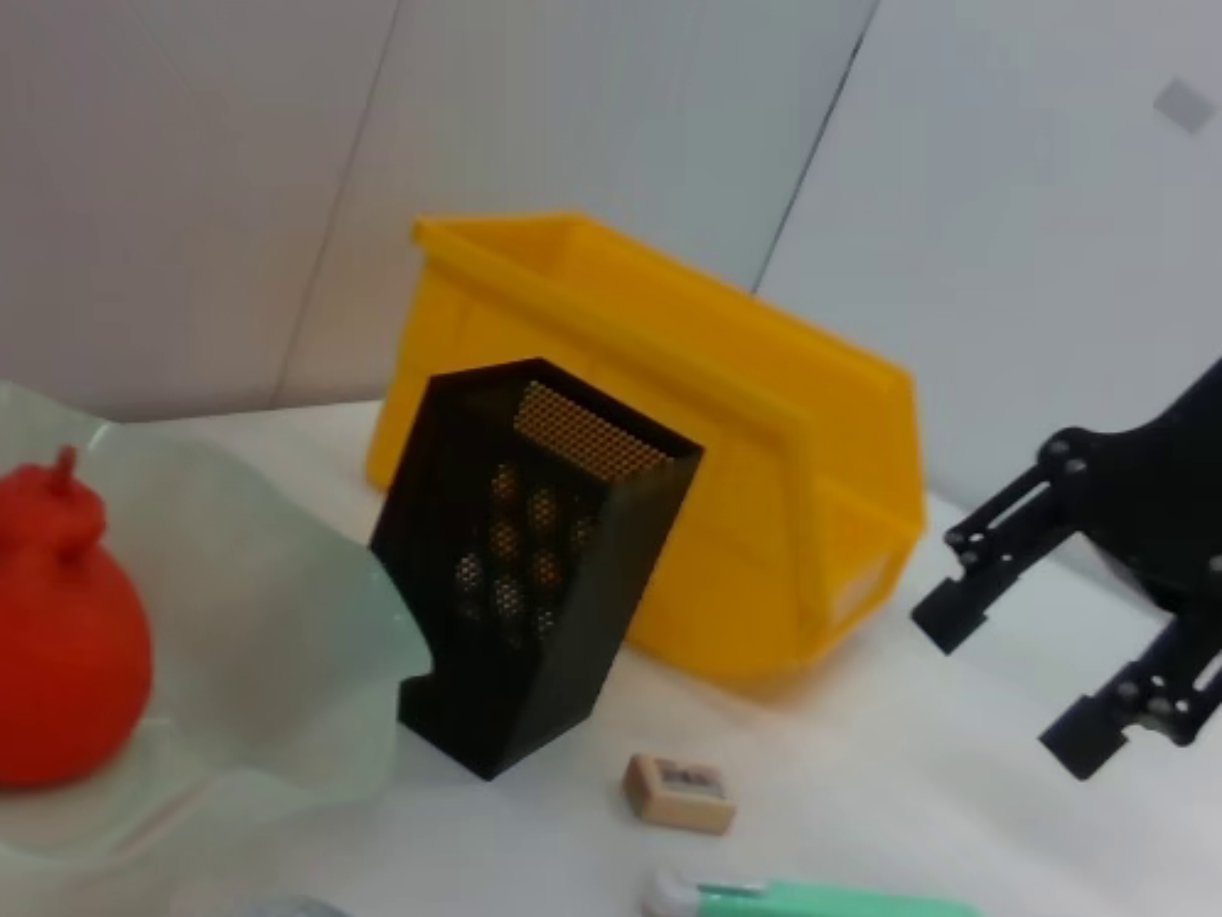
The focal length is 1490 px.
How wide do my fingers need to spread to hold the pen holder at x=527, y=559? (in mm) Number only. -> 94
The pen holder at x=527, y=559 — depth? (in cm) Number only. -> 46.0
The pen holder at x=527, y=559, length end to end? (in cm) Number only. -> 13.3
